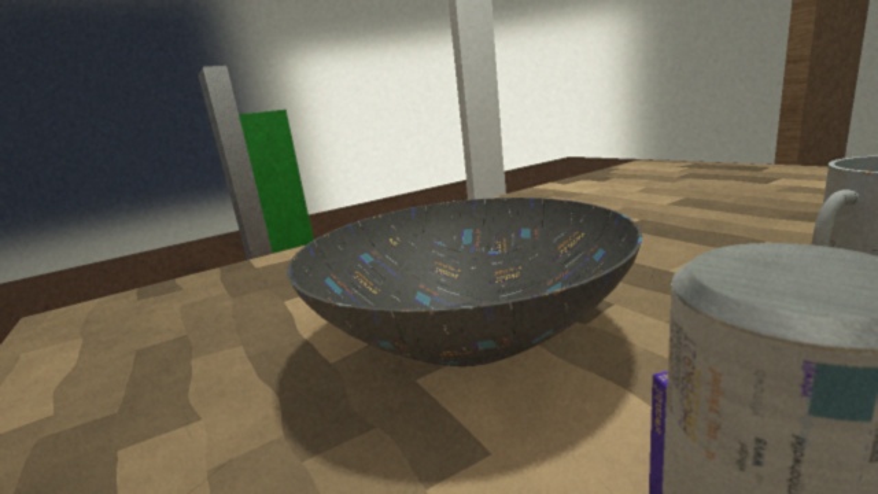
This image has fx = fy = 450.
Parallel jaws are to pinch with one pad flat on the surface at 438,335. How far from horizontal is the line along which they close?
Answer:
32 degrees
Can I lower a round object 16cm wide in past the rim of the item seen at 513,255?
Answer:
Yes
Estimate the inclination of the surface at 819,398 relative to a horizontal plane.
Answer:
90 degrees
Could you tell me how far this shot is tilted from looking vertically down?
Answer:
72 degrees
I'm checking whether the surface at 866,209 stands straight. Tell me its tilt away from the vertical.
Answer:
0 degrees
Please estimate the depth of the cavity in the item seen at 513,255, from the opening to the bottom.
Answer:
8cm
